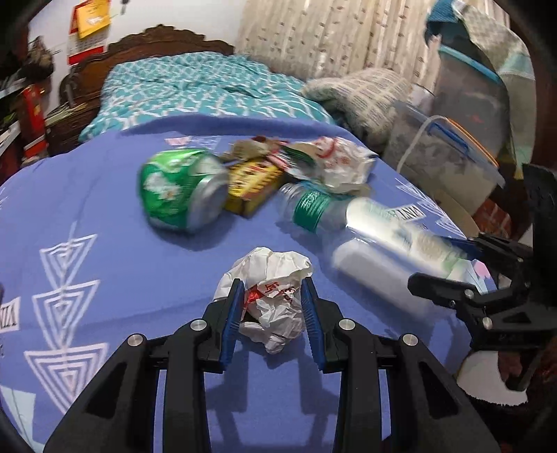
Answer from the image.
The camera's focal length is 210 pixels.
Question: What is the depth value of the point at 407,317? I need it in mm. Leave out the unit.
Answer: 179

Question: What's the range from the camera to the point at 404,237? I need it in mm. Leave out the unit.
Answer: 149

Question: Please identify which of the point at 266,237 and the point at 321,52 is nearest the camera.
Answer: point at 266,237

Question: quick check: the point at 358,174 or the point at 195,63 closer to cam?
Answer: point at 358,174

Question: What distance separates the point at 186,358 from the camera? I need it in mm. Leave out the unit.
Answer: 56

